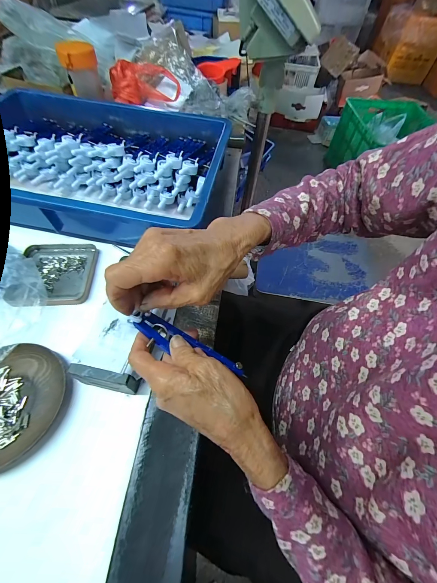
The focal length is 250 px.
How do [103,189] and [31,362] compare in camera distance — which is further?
[103,189]

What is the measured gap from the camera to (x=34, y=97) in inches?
19.30

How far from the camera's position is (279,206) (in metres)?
0.250

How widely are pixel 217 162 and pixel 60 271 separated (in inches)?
11.05

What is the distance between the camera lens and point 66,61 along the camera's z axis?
50.1 centimetres

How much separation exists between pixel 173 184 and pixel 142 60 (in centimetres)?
45.5

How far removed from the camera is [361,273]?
111.5 cm

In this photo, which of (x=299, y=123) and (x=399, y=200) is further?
(x=299, y=123)

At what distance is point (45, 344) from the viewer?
0.900 feet

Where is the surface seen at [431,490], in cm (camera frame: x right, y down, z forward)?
(12.0, 11.2, 13.9)

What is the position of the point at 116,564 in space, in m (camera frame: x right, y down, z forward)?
(-0.075, 0.202, 0.184)

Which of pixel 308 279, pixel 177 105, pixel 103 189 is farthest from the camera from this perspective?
pixel 308 279

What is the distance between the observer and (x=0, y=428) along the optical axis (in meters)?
0.233

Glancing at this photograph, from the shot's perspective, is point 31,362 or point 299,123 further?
point 299,123

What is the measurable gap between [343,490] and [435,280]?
0.562 feet

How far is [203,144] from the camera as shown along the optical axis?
0.476 m

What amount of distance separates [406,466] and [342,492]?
5.7 centimetres

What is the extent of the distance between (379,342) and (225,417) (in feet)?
0.470

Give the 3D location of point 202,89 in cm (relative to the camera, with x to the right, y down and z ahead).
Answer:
(-4.1, -52.4, 64.4)

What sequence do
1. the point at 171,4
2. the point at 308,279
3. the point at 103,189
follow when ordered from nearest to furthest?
1. the point at 103,189
2. the point at 308,279
3. the point at 171,4

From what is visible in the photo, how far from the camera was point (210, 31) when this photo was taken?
1.168m

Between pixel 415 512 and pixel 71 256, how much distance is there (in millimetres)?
432

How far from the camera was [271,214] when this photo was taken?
24.1 centimetres
